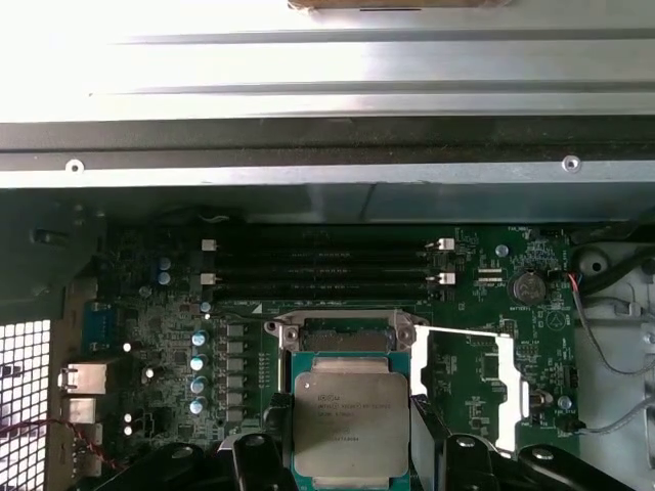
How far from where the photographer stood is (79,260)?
208 mm

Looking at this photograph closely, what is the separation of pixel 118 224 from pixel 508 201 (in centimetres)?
22.5

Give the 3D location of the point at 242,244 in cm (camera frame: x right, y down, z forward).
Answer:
(-5.5, -0.4, 25.8)

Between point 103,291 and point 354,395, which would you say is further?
point 103,291

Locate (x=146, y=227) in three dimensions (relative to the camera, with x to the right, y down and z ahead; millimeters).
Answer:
(-117, -15, 260)

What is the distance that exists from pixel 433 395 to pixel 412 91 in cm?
20.7

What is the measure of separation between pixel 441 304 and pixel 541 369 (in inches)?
2.93

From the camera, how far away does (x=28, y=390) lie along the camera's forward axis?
0.206 m

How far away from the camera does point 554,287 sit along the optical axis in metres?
0.255

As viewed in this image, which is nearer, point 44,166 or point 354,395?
point 44,166

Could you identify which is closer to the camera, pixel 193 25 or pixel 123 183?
pixel 123 183

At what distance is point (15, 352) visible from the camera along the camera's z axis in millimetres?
197

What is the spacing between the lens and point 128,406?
0.819 feet

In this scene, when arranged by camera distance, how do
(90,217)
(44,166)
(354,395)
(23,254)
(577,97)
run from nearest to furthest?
(44,166) < (354,395) < (23,254) < (90,217) < (577,97)

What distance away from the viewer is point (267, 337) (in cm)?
25.4

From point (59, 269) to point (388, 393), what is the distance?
0.549ft

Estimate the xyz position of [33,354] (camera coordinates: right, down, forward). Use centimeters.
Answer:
(-15.4, 5.4, 20.9)

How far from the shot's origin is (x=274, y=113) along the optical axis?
11.35 inches

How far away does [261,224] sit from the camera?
261 millimetres

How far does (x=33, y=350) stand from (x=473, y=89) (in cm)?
31.8

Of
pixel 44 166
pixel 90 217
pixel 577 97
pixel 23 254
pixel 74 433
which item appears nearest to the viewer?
pixel 44 166

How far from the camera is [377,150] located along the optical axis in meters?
0.111

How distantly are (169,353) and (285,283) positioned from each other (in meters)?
0.086
